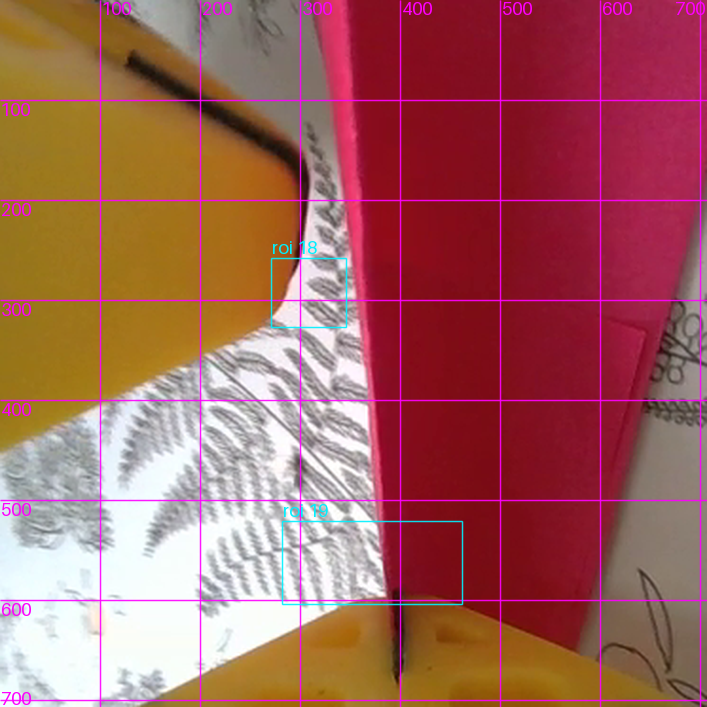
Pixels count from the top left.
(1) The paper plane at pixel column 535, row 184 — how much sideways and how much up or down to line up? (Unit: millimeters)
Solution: 17 millimeters right, then 52 millimeters up
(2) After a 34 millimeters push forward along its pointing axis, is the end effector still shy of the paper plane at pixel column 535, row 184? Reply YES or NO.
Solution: NO
